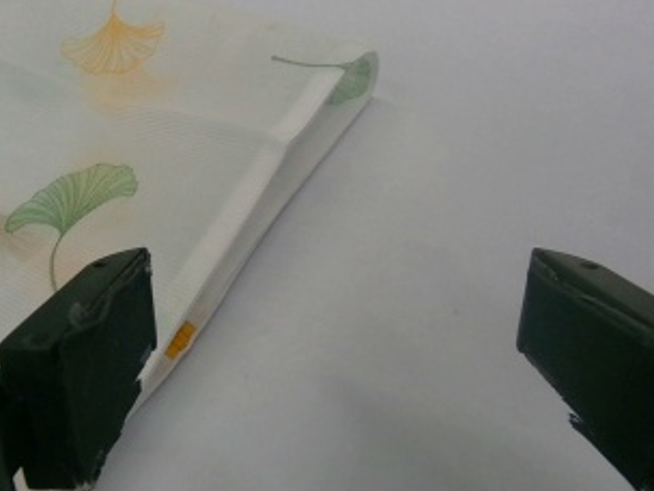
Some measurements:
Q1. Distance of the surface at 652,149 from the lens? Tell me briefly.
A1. The surface at 652,149 is at a depth of 8.2 in.

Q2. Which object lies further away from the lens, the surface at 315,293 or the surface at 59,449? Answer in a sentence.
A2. From the camera's viewpoint, the farther of the surface at 315,293 and the surface at 59,449 is the surface at 315,293.

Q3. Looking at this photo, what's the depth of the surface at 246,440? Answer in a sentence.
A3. Seen from the camera, the surface at 246,440 lies at a depth of 5.5 in.

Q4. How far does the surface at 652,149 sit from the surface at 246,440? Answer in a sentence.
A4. Taking depth into account, the surface at 246,440 and the surface at 652,149 are 8.0 in apart.

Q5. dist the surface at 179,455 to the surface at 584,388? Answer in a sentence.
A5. The distance from the surface at 179,455 to the surface at 584,388 is 4.3 in.

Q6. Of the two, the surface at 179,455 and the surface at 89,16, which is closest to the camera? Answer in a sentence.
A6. Out of the surface at 179,455 and the surface at 89,16, closest to the camera is the surface at 179,455.

